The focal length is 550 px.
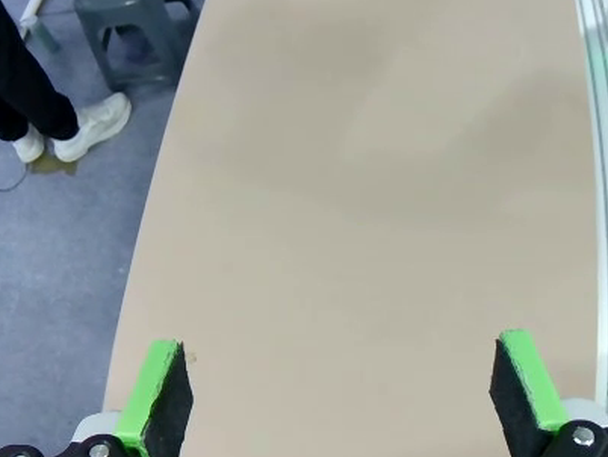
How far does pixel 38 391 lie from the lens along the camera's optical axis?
1.567m

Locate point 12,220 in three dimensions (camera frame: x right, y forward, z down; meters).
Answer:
(-1.029, 1.755, -0.019)

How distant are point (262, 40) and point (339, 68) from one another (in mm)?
129

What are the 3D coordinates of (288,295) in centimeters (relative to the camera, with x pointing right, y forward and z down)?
(-2.0, 66.4, 8.2)

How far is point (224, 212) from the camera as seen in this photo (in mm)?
707

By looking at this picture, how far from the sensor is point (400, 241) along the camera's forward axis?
672mm

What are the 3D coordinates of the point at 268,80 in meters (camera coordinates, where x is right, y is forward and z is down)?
(-0.052, 0.765, -0.210)

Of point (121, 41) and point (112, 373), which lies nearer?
point (112, 373)

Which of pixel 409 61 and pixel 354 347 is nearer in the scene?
pixel 354 347

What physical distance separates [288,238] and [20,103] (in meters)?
1.141

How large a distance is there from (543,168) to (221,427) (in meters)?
0.528

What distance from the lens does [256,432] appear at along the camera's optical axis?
0.616 m

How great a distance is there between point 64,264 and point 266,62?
1225 mm

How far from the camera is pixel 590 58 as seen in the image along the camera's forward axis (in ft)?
2.890

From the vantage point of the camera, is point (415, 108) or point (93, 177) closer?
point (415, 108)

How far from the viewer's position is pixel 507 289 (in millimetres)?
639

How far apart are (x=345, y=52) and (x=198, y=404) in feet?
1.710

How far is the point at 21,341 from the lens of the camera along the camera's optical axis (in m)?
1.621

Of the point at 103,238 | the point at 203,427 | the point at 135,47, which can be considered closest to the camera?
the point at 203,427

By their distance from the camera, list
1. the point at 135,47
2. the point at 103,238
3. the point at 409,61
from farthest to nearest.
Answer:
the point at 135,47 → the point at 103,238 → the point at 409,61

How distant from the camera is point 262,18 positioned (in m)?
0.804

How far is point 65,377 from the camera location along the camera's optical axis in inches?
61.95

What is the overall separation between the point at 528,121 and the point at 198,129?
46.0 cm
